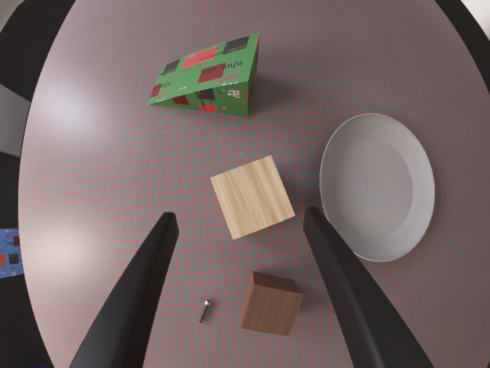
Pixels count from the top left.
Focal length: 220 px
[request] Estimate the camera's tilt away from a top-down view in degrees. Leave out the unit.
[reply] 8
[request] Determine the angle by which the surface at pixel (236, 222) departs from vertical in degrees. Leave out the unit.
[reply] 90
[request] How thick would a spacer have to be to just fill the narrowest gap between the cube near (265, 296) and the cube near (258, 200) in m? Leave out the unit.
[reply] 0.041
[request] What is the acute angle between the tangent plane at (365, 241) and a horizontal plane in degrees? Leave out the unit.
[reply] 29
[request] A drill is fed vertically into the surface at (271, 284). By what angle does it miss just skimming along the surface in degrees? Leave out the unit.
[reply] 0
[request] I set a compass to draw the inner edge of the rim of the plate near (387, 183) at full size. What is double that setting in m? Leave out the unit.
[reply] 0.157
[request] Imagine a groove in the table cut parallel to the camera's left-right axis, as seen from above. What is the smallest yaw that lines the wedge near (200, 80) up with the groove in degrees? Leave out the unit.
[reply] 11
